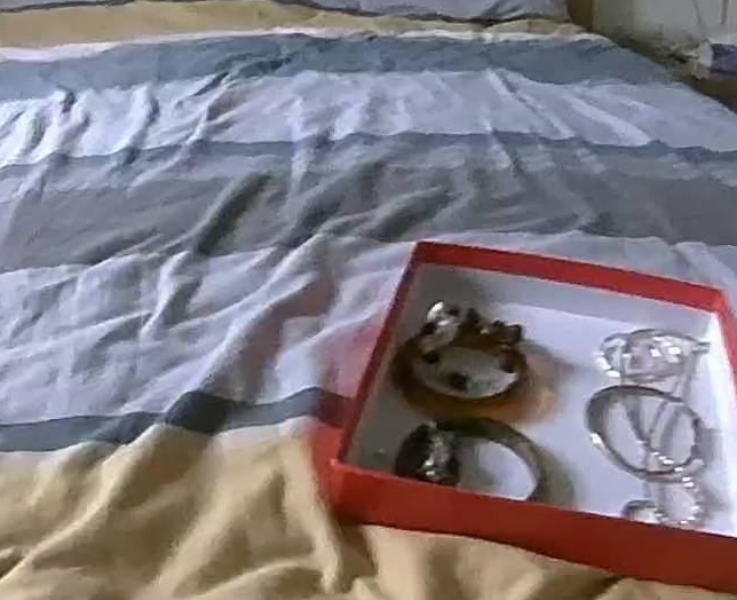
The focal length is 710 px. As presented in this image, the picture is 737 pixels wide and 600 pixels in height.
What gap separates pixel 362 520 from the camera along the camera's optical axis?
304 mm

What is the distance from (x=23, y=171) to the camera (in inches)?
27.17

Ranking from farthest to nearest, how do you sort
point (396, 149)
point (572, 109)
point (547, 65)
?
point (547, 65)
point (572, 109)
point (396, 149)

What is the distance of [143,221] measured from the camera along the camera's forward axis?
0.561 meters

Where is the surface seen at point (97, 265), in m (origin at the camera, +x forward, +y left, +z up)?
(0.494, 0.198, 0.030)

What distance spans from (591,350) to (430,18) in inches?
50.22

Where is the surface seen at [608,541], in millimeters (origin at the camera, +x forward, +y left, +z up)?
(274, -105, -97)

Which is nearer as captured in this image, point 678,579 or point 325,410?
point 678,579

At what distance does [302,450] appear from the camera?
328 mm

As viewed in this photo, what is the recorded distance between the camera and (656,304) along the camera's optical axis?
432 mm

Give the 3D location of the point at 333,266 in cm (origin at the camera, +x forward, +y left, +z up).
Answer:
(49.4, 2.4, 2.4)

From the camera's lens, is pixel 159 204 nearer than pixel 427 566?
No

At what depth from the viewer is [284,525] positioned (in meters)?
0.299

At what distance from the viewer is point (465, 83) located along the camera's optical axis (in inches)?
38.46

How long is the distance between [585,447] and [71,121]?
0.754 metres

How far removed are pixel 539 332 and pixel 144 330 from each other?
0.248 m

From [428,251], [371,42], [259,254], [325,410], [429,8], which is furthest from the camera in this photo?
[429,8]

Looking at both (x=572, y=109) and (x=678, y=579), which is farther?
(x=572, y=109)

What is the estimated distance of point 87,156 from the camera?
0.715 meters

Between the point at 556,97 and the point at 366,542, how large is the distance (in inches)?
31.41

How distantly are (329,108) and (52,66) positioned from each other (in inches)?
25.90

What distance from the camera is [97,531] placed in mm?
281

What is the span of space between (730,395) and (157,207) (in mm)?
465
